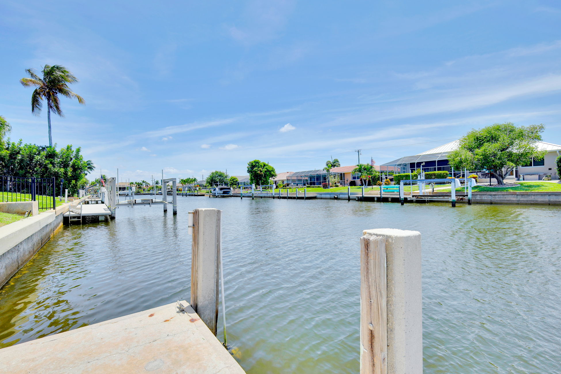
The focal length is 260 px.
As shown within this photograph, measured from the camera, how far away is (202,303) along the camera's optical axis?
3.43 metres

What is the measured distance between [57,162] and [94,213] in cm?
1493

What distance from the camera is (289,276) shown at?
21.5ft

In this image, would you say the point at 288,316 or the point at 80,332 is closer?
the point at 80,332

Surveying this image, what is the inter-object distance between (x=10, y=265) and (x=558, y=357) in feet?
34.3

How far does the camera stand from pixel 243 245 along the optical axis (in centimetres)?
1021

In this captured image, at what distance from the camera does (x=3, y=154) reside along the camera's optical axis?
2539cm

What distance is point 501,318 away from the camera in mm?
4347

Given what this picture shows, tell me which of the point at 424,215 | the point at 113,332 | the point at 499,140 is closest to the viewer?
the point at 113,332

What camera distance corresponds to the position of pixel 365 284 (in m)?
1.59

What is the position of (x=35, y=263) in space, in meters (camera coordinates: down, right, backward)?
(2.24, -7.20, -7.88)

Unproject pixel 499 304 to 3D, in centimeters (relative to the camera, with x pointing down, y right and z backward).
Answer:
(219, 407, -480)

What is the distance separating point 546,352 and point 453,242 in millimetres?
6941

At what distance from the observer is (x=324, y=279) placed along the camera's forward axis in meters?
6.27

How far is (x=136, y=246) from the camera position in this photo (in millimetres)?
10104

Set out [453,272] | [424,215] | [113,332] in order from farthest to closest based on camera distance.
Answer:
[424,215], [453,272], [113,332]

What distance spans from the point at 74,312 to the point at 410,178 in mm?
45486

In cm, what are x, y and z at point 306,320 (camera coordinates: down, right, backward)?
(227, 44, -445)

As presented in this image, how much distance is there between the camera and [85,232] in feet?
44.1

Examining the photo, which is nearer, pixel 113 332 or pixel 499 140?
pixel 113 332

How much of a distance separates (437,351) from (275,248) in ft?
21.4

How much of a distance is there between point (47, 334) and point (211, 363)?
3362mm

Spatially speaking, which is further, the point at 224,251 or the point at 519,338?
the point at 224,251
